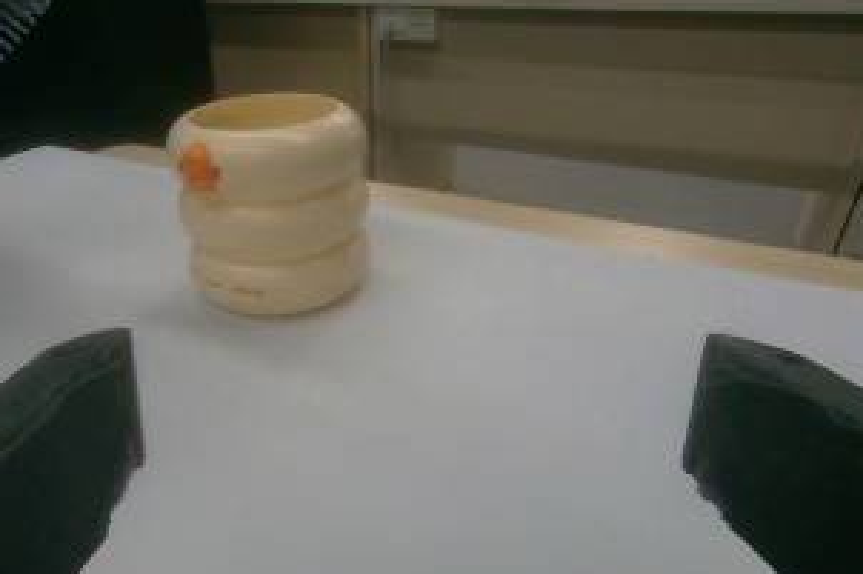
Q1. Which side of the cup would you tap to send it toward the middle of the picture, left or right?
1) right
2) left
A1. 2

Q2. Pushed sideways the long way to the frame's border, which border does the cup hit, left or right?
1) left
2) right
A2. 2

